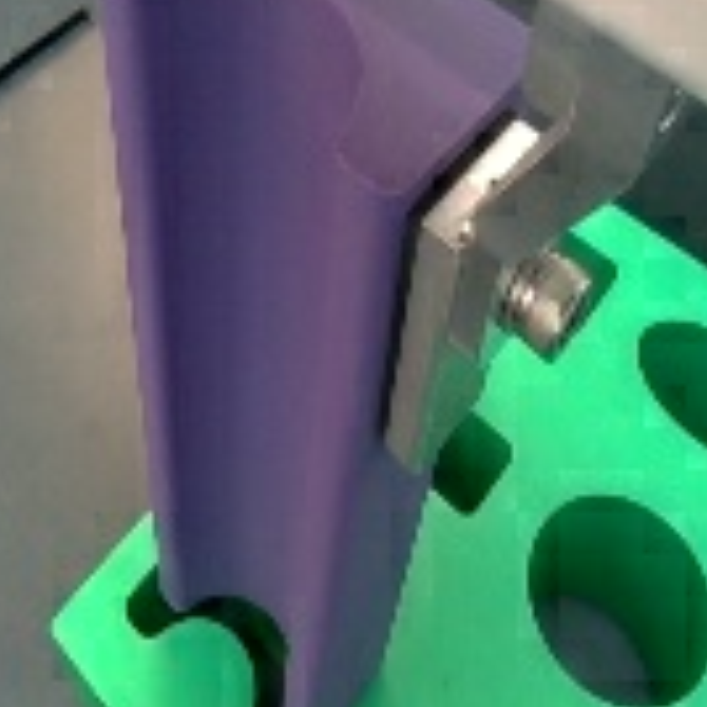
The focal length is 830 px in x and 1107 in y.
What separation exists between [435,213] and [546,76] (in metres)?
0.02

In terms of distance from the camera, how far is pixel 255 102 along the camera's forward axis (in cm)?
13.6

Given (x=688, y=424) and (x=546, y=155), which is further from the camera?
(x=688, y=424)

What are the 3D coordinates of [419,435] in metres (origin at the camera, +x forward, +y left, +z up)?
(0.129, -0.010, -0.010)

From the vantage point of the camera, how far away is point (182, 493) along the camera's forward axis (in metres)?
0.19

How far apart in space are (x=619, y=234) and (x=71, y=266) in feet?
0.76

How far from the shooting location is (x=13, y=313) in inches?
13.87

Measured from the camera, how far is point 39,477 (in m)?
0.31

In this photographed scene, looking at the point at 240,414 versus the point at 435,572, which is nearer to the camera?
the point at 240,414

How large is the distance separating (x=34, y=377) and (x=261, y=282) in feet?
0.71

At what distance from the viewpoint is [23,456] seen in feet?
1.04

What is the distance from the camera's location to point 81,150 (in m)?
0.41

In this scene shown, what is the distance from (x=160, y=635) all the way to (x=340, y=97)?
0.15 m

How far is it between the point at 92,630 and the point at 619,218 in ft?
0.73

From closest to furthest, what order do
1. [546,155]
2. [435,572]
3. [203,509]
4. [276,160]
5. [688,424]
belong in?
[546,155] → [276,160] → [203,509] → [435,572] → [688,424]

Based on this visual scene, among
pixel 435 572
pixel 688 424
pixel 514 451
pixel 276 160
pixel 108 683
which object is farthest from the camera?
pixel 688 424

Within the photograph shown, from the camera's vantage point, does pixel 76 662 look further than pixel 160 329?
Yes

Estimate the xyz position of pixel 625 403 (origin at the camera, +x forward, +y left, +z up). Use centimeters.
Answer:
(28.3, -8.8, -1.3)

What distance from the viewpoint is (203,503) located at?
198 mm

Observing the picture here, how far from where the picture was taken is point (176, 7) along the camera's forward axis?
5.01 inches

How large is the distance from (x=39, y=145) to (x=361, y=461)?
12.87 inches

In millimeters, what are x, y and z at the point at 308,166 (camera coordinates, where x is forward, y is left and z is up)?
(136, 8, 23)

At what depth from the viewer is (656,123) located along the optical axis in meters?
0.09
